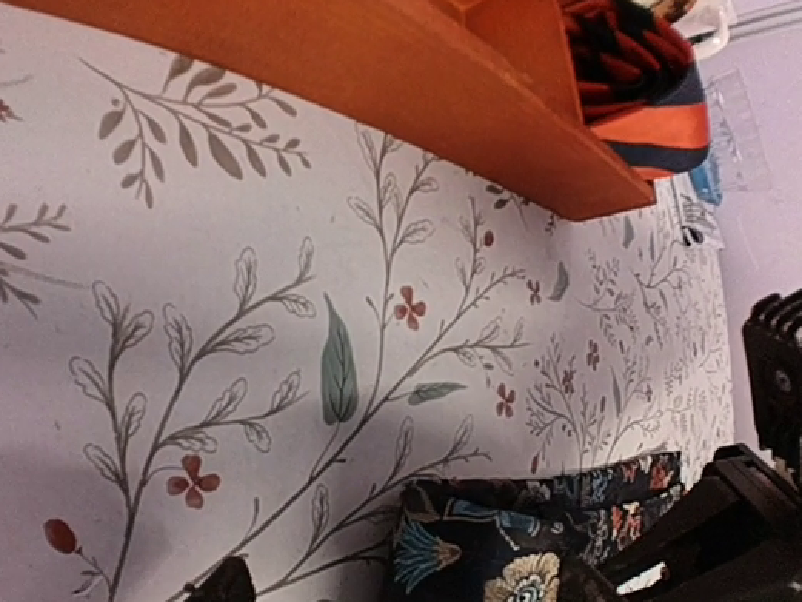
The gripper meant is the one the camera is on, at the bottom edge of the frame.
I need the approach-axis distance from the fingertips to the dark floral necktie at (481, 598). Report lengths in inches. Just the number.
0.3
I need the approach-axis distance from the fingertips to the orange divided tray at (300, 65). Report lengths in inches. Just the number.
3.2
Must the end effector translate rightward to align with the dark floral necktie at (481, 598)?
yes
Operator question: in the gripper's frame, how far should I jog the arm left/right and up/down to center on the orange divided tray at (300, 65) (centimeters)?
2.8 left; 9.3 up
